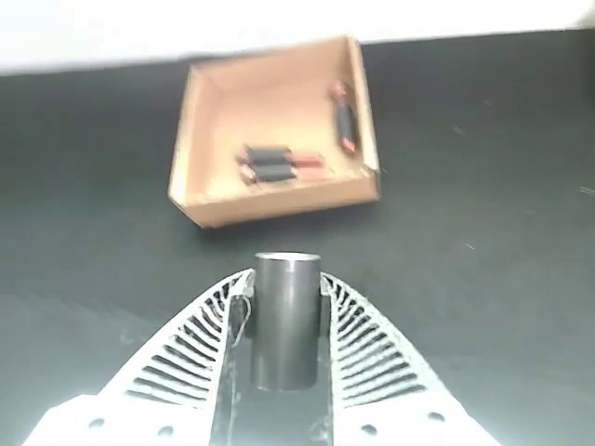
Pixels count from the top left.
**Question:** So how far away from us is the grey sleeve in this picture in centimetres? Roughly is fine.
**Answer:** 12 centimeters.

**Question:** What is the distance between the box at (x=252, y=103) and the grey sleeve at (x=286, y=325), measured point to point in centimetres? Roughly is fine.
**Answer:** 35 centimeters.

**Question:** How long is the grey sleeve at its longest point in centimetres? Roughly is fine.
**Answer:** 4 centimeters.

